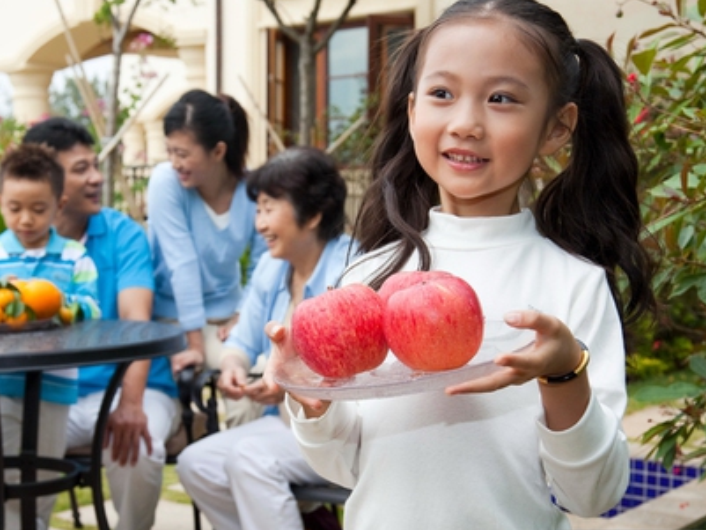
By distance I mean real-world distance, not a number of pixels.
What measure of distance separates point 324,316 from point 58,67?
11939 mm

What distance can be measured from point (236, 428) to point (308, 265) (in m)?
0.53

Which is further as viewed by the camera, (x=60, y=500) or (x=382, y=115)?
(x=60, y=500)

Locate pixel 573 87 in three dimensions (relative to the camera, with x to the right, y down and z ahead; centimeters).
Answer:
(30, -24, 153)

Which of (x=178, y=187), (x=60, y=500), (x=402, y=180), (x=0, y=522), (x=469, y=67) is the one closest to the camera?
(x=469, y=67)

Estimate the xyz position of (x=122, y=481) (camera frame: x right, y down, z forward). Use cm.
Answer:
(-72, 67, 337)

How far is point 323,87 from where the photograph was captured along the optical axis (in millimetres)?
10055

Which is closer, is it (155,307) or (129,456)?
(129,456)

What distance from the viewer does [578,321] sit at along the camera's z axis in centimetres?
141

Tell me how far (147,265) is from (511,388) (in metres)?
2.52

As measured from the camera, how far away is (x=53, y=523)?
4.19m

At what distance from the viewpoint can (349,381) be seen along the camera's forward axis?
1313 millimetres

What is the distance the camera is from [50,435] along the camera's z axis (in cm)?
338

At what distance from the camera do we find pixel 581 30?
884cm

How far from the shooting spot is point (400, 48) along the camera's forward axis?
1.67 m

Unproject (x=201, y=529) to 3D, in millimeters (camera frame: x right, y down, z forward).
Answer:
(-545, 952, 3904)

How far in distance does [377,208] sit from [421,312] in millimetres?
444

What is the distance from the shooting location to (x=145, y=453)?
11.0 ft

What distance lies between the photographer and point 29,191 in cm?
328

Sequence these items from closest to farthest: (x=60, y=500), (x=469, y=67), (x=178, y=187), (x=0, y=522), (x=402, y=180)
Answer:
(x=469, y=67), (x=402, y=180), (x=0, y=522), (x=178, y=187), (x=60, y=500)

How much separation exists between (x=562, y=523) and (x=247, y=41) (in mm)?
9531

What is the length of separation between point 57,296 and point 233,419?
827 millimetres

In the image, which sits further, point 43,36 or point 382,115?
point 43,36
